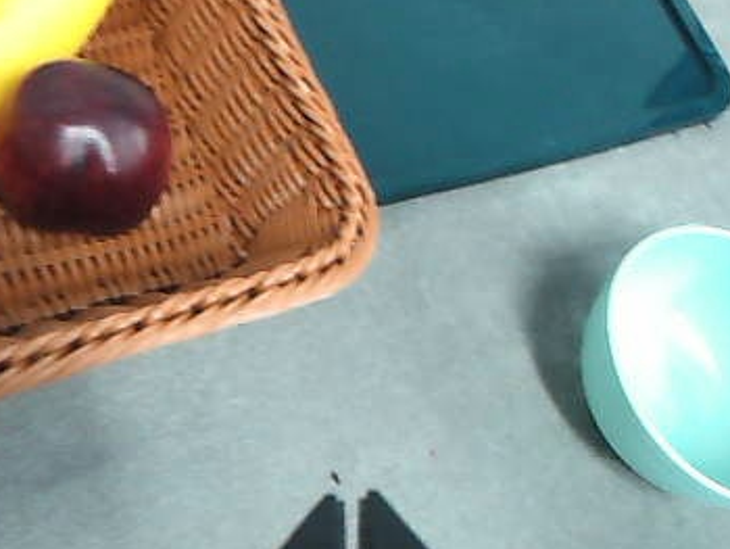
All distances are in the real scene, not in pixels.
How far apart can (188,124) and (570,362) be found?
197 millimetres

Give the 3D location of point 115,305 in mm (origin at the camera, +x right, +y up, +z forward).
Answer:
(-86, -11, 325)

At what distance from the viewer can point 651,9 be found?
539 millimetres

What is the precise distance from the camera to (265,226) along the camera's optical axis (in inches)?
14.62

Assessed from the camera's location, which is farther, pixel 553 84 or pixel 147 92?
pixel 553 84

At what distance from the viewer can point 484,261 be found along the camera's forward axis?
431 millimetres

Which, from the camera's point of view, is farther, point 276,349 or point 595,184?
point 595,184

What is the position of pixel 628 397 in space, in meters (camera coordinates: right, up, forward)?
(0.102, -0.048, 0.368)

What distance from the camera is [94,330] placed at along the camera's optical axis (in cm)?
28.8

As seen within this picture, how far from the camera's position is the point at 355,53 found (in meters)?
0.452

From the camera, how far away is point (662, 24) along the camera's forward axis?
1.761ft

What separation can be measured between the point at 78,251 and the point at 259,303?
85mm

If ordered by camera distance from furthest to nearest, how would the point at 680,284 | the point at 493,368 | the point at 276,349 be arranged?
the point at 680,284
the point at 493,368
the point at 276,349

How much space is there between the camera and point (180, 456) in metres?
0.345

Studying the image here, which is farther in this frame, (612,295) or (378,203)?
(378,203)

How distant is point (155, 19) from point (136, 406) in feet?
0.549

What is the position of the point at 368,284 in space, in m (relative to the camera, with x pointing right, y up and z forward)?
(0.001, -0.004, 0.404)

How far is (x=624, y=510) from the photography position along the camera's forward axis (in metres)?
0.402

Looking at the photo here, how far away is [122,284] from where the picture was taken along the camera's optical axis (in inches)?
13.99

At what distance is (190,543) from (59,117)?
15.3 cm

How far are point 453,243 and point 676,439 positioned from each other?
133 mm

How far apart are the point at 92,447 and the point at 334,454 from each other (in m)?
0.091

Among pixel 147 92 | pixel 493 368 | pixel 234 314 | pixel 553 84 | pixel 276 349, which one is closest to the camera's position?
pixel 234 314
